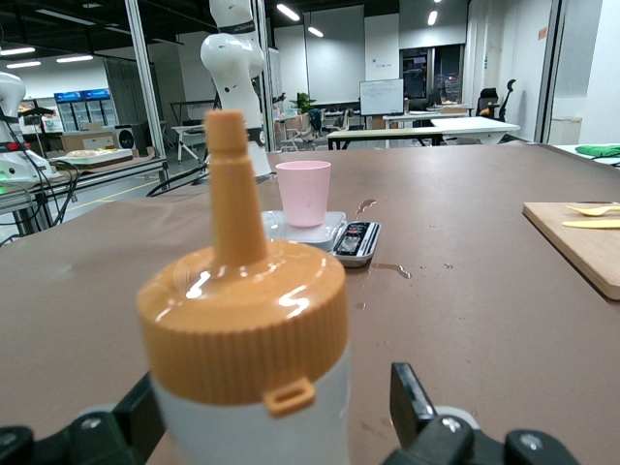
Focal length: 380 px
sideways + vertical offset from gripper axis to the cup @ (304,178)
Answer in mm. Right: 4 mm / up: 93 mm.
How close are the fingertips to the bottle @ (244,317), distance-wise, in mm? 103 mm.
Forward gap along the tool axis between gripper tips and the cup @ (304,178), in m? 0.337 m.
